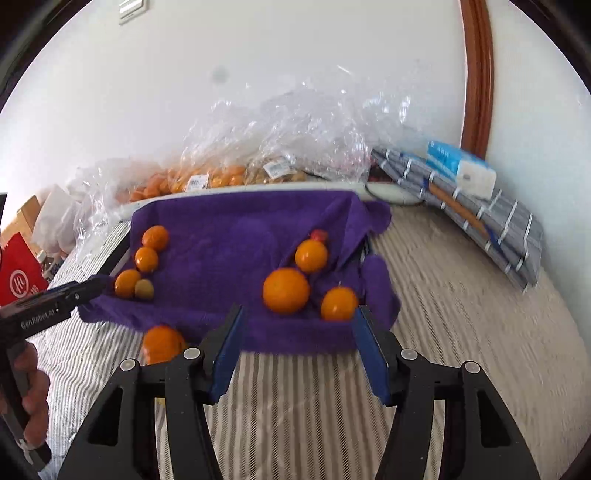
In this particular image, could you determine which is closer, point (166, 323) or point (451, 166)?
point (166, 323)

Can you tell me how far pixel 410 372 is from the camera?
0.206ft

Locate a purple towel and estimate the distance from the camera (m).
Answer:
(229, 236), 0.286 m

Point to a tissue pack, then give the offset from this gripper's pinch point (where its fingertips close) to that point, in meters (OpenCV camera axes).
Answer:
[465, 170], offset (0.266, -0.167, 0.148)

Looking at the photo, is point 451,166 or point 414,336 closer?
point 414,336

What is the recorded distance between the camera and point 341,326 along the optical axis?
0.15 metres

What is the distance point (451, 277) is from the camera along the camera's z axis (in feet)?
0.73

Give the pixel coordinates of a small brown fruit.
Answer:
(144, 289)

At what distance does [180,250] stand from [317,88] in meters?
0.34

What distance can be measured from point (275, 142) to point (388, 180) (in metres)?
0.21

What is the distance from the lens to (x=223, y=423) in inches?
5.02

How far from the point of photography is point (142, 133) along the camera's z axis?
15.28 inches

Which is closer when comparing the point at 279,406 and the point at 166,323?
the point at 279,406

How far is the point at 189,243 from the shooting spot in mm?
284

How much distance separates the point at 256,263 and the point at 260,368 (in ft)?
0.38

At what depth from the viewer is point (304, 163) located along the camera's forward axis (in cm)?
34.1

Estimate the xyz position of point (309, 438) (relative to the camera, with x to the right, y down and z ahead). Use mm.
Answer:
(7, 131, 120)

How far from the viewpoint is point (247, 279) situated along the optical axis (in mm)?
232

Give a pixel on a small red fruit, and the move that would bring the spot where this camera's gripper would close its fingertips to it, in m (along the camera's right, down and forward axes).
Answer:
(318, 234), offset (0.020, -0.056, 0.122)

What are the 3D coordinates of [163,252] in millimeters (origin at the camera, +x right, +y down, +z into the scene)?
(-187, 1, 272)

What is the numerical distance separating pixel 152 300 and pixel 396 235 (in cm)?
31.0
